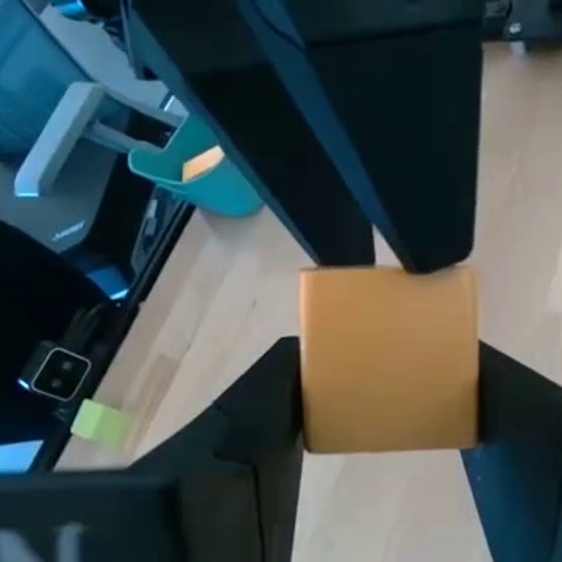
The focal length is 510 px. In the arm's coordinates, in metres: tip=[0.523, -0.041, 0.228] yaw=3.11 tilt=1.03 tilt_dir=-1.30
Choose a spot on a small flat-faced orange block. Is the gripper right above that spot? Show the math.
Small flat-faced orange block: at (389, 320)
Going straight down, the gripper lands at: (379, 364)
Gap right in the picture ≈ 0.011 m
Gap up in the picture ≈ -0.004 m
Picture right, in the arm's axes = (cos(yaw), sin(yaw)) = (cos(3.11), sin(3.11)) = (-1.000, 0.032)
Picture up, in the arm's axes = (-sin(yaw), cos(yaw)) = (-0.032, -1.000)
Move = gap right × picture right + gap up × picture up = 0.011 × (-1.000, 0.032) + (-0.004) × (-0.032, -1.000) = (-0.011, 0.004) m
Target = tip + move = (0.523, -0.041) + (-0.011, 0.004) = (0.512, -0.037) m
Distance to move = √((-0.011)² + 0.004²) = 0.012 m
Lined up (within 0.02 m)? 0.012 < 0.02, so yes
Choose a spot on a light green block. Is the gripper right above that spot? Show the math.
Light green block: at (102, 423)
Going straight down, the gripper lands at: (379, 364)
Gap right in the picture ≈ -0.334 m
Gap up in the picture ≈ 0.095 m, ignoring height (the point only appears below the landing spot because of the viewpoint)
Picture right, in the arm's axes = (cos(yaw), sin(yaw)) = (cos(3.11), sin(3.11)) = (-1.000, 0.032)
Picture up, in the arm's axes = (-sin(yaw), cos(yaw)) = (-0.032, -1.000)
Move = gap right × picture right + gap up × picture up = -0.334 × (-1.000, 0.032) + 0.095 × (-0.032, -1.000) = (0.331, -0.106) m
Target = tip + move = (0.523, -0.041) + (0.331, -0.106) = (0.854, -0.147) m
Distance to move = √(0.331² + (-0.106)²) = 0.348 m
Lined up (within 0.02 m)? 0.348 ≥ 0.02, so no
